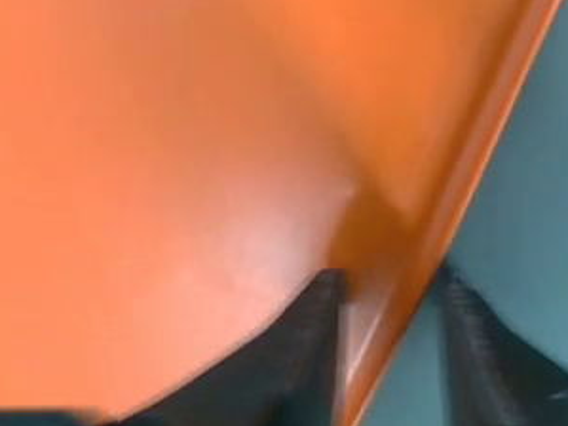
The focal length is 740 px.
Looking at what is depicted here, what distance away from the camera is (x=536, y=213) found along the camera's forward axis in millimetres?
137

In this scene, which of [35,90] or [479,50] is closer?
[479,50]

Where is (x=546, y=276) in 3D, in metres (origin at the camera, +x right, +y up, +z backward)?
(0.051, -0.013, -0.140)

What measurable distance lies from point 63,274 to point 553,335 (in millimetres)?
103

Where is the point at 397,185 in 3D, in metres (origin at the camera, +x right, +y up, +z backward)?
(0.022, 0.005, -0.141)

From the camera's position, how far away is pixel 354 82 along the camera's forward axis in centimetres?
13.6

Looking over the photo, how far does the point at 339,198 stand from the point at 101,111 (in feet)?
0.162

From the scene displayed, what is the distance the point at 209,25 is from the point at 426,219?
0.179 feet

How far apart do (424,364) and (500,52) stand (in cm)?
6.6

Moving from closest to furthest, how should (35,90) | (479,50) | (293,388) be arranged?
(293,388) < (479,50) < (35,90)

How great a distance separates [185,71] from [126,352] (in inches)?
2.52

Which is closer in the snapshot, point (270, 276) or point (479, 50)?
point (479, 50)

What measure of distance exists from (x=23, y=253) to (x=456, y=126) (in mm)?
95

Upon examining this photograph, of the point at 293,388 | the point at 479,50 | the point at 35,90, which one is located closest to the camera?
the point at 293,388

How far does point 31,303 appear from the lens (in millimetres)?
169

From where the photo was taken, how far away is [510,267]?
141 mm

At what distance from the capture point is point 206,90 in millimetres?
143

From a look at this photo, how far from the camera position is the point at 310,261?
15.1 centimetres

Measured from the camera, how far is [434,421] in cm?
15.7

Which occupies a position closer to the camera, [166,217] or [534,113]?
[534,113]

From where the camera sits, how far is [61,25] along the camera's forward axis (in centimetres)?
14.6

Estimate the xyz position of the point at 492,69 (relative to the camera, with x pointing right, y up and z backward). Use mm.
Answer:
(38, 26, -130)

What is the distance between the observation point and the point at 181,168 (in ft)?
0.492
